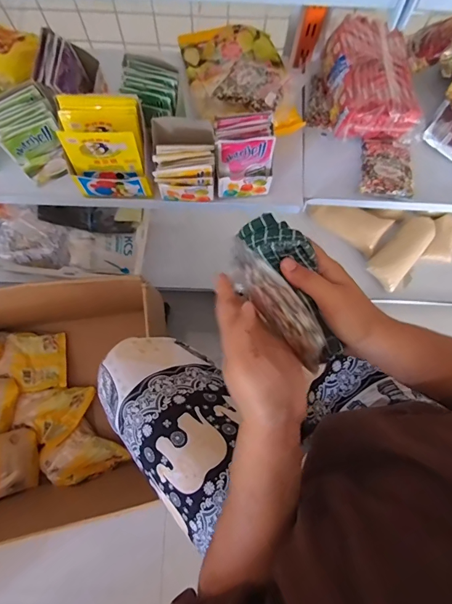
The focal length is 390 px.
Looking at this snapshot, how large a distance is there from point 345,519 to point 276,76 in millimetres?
594

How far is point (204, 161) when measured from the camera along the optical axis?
1.729ft

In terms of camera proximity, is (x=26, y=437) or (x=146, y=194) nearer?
(x=146, y=194)

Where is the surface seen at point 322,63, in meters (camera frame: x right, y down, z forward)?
(0.159, -0.390, 0.640)

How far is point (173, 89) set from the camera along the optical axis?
0.54 m

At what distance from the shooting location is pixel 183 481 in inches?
18.78

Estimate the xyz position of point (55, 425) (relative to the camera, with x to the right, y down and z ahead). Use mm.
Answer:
(-421, 305, 949)

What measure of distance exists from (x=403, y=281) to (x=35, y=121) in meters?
0.90

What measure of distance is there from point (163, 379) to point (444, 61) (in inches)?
25.98

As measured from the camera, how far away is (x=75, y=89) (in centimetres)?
59.4

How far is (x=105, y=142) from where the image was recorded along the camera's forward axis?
1.689 ft

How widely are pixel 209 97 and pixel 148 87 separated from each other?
10.1 centimetres

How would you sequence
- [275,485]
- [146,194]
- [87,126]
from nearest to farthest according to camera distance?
[275,485] → [87,126] → [146,194]

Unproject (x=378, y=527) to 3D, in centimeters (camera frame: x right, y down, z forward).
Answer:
(10.3, 15.3, 26.1)

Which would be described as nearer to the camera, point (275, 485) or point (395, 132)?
point (275, 485)

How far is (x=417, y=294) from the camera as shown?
3.402 feet

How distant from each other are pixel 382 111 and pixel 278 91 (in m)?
0.16

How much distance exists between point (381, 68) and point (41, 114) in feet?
1.63

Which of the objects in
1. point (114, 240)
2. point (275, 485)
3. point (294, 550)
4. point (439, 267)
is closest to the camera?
point (294, 550)

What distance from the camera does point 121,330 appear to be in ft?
3.28

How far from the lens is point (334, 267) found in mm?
365

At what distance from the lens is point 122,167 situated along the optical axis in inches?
22.13
